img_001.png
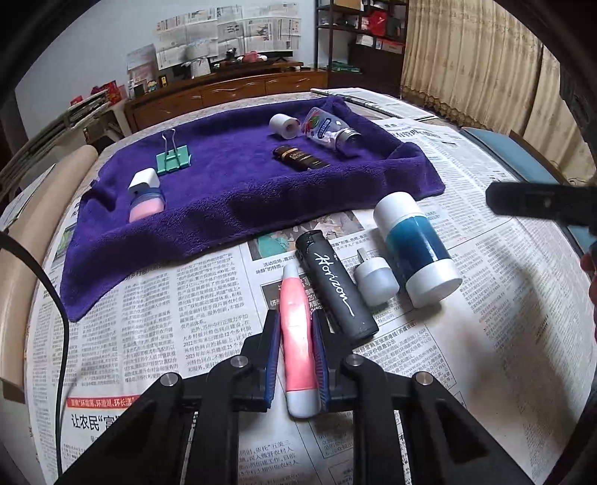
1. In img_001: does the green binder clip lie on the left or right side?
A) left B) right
A) left
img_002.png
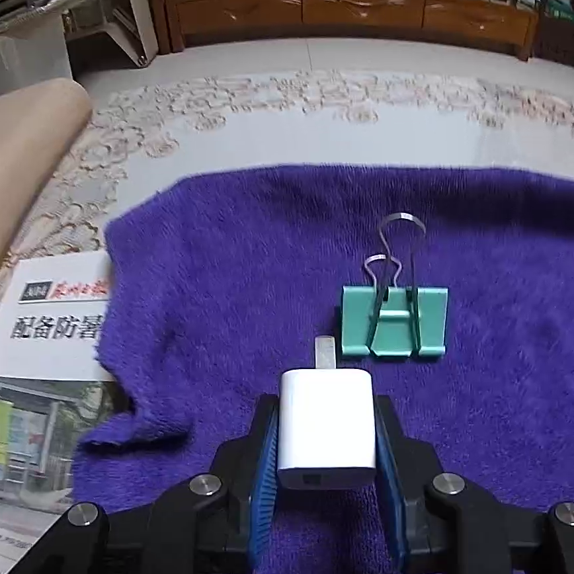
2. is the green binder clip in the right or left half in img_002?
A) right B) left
A) right
